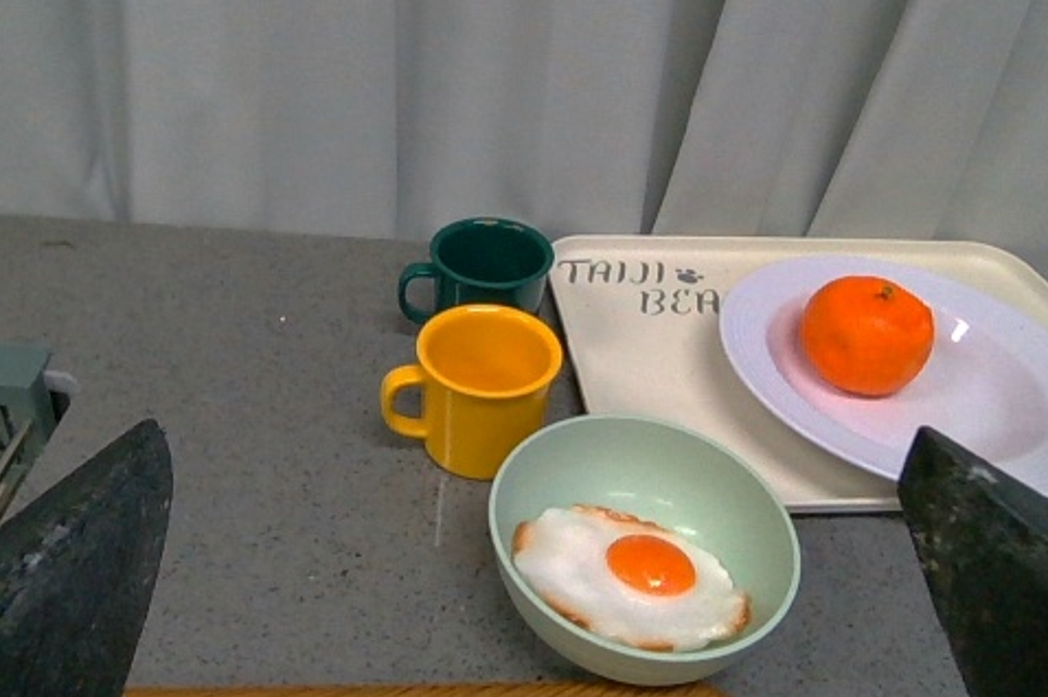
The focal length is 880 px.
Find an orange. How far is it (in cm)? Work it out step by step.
Location: (867, 329)
Edge pixels: (867, 277), (867, 395)
Span in pixels = 395 - 277 = 118 px
True span ≈ 7.3 cm
Depth = focal length × true span / span in pixels = 880 × 7.3 / 118 = 54.4 cm
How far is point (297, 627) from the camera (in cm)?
39.2
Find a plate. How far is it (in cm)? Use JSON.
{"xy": [1003, 389], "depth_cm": 56.3}
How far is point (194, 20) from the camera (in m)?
0.591
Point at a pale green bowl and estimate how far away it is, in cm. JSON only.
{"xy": [636, 465], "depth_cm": 43.8}
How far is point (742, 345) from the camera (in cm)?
56.1
